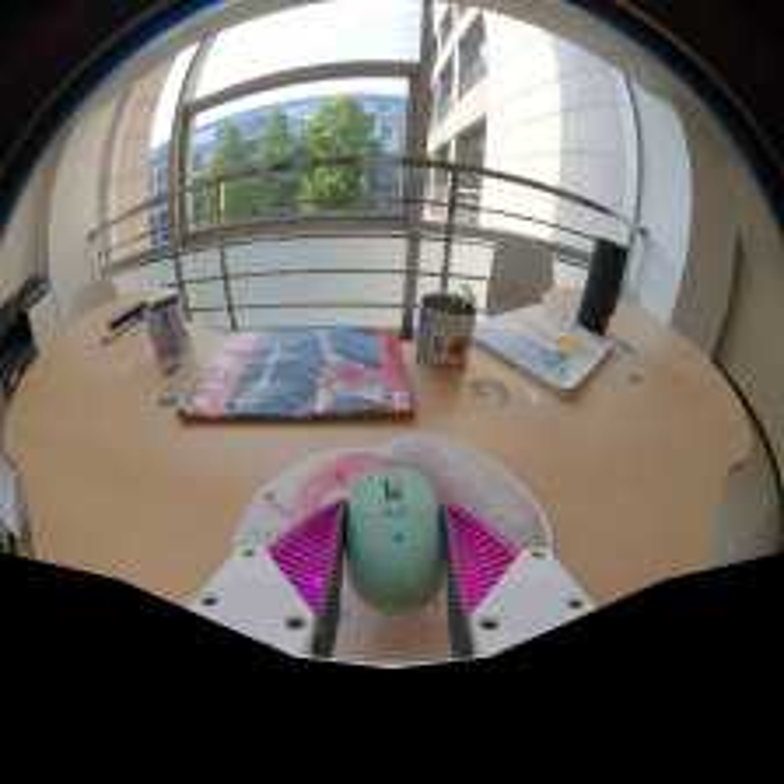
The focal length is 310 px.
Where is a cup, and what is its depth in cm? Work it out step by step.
Position in the image: (446, 323)
Edge pixels: (418, 330), (470, 336)
Size in the image = sqrt((470 - 418)^2 + (336 - 330)^2) = 52 px
Actual size ≈ 6.5 cm
Depth = focal length * actual size / size in the image = 310 * 6.5 / 52 = 38.8 cm
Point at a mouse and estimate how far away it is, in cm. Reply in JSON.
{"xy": [397, 547], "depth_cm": 12.3}
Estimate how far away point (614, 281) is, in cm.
48.8
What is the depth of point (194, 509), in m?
0.215
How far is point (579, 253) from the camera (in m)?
1.604
